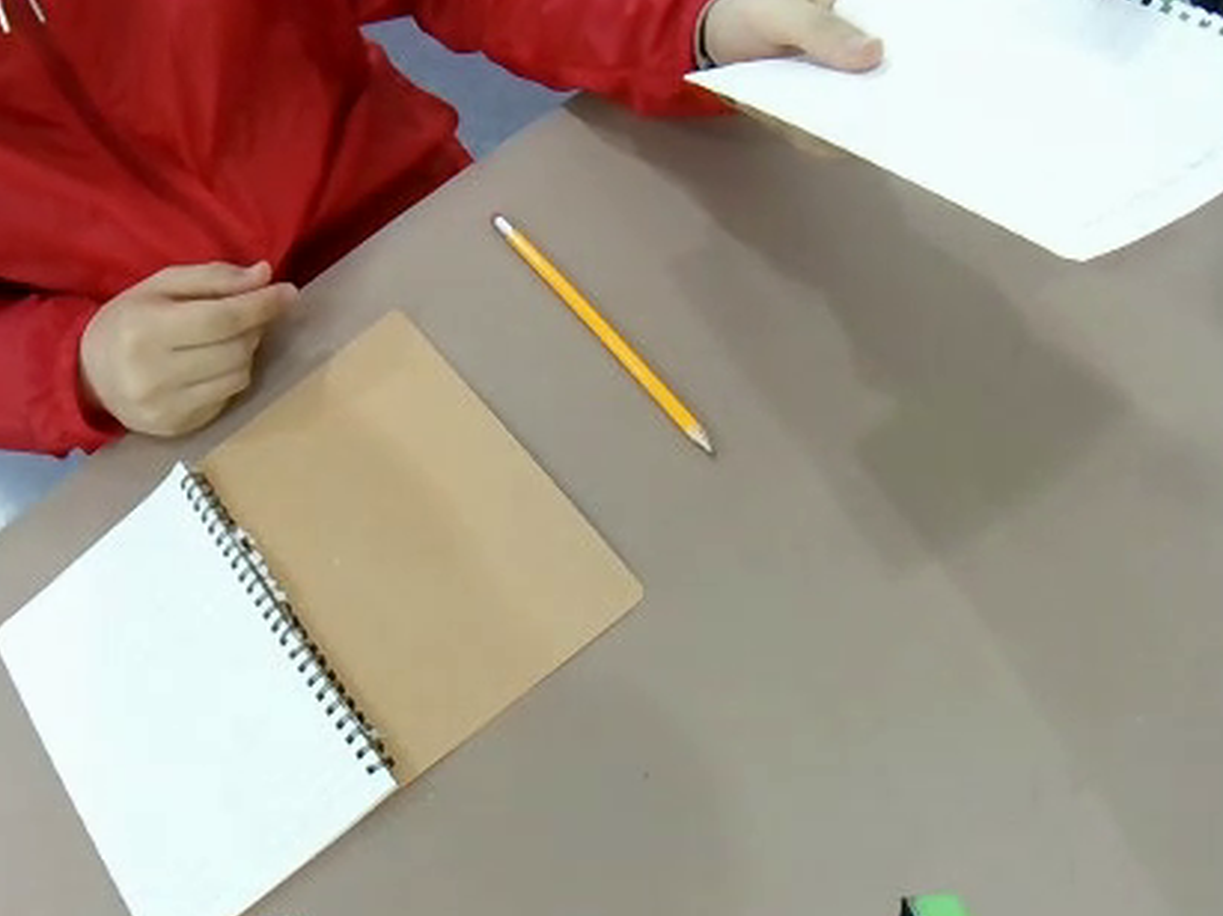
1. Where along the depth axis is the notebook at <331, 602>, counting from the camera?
About 49.7 centimeters from the camera.
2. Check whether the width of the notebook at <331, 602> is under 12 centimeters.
nope
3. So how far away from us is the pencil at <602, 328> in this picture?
It's 50.0 centimeters away.
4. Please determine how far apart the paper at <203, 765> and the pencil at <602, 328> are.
Estimated: 27.8 centimeters.
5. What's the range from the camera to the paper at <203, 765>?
Estimated at 48.4 centimeters.
